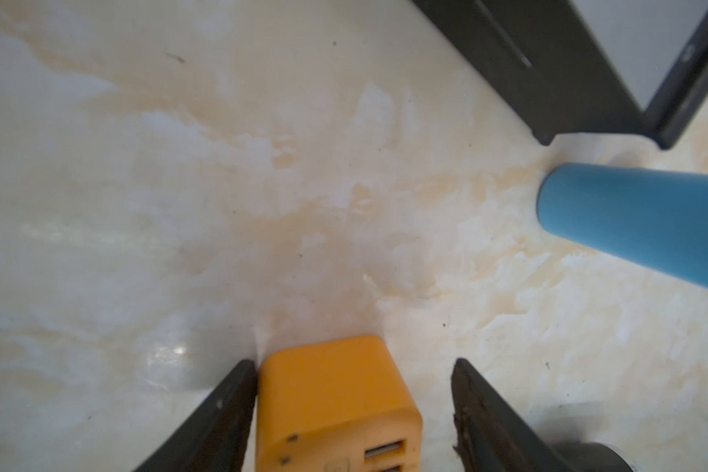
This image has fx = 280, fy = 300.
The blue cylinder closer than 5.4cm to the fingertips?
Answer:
no
